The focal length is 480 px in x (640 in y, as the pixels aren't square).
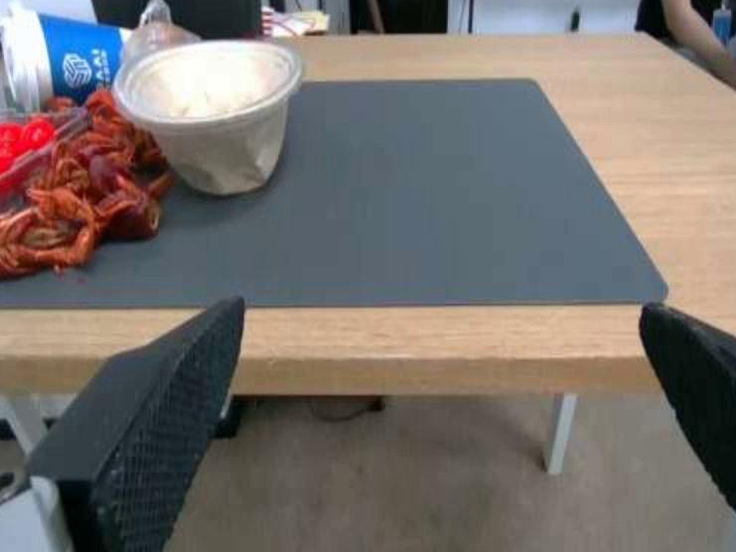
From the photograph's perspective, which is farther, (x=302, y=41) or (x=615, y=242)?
(x=302, y=41)

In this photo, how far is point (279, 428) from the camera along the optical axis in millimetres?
1247

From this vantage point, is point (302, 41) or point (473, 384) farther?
point (302, 41)

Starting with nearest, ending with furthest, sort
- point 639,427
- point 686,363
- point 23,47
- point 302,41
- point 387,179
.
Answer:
point 686,363 < point 387,179 < point 23,47 < point 302,41 < point 639,427

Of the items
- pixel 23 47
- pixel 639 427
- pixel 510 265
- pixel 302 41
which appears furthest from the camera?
pixel 639 427

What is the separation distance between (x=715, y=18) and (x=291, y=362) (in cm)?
188.7

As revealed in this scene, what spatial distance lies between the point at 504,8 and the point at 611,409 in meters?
2.102

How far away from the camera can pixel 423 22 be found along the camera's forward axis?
2725 mm

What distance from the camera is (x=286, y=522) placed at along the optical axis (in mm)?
1062

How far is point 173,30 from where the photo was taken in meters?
0.538

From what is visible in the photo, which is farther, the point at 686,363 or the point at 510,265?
the point at 510,265

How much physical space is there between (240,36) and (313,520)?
74.8cm

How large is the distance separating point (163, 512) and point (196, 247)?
10.96 inches

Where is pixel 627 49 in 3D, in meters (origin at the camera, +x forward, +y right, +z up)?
(0.675, 0.375, 0.246)

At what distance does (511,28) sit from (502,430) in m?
2.176

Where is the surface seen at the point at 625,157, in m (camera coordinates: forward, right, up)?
(0.403, 0.223, 0.077)

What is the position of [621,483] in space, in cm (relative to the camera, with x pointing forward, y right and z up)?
(106.7, 58.7, -36.0)

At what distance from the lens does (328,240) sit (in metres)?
0.341

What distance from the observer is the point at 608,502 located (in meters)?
1.033

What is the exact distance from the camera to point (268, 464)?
117.0 centimetres

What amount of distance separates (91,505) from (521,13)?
10.134 ft

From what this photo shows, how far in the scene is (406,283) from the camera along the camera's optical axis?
0.970ft

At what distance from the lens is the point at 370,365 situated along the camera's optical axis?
0.254 m
